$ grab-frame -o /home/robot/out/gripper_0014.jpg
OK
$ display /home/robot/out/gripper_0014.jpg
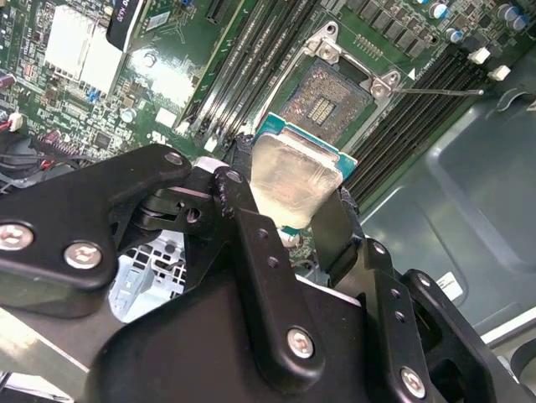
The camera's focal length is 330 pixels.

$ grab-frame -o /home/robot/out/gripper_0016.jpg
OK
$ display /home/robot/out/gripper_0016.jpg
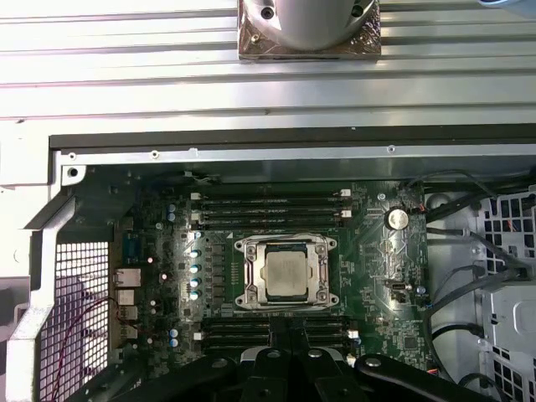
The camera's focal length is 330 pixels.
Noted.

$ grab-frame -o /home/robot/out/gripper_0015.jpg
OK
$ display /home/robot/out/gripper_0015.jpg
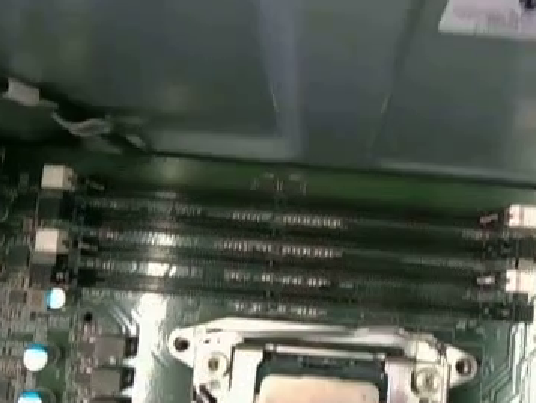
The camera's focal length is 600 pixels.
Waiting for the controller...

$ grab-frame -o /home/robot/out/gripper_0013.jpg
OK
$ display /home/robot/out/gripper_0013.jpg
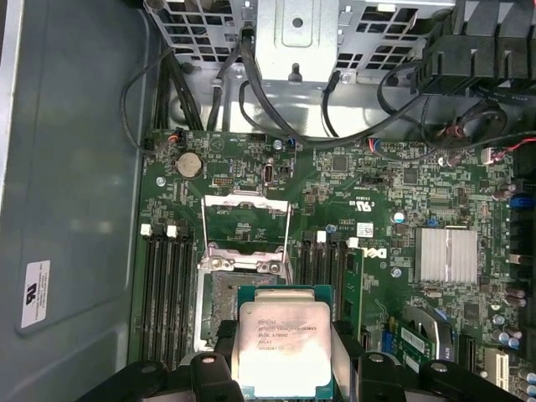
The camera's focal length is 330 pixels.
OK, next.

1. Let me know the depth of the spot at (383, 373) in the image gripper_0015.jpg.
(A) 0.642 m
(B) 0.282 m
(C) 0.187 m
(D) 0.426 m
C
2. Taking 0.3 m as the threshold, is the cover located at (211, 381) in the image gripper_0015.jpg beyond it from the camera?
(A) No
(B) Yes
A
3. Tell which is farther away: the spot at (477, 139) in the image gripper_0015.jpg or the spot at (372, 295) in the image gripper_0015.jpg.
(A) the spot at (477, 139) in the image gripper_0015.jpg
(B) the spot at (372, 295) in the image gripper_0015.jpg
B
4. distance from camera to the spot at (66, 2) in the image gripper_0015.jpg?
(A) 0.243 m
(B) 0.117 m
B
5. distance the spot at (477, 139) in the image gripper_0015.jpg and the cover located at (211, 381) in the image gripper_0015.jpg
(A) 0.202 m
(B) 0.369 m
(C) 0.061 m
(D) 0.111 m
D
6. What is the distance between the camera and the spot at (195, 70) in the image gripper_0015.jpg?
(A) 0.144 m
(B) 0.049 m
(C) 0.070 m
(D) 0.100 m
A
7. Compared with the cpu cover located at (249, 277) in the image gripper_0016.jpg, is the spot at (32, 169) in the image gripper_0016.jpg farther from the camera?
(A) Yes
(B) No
B
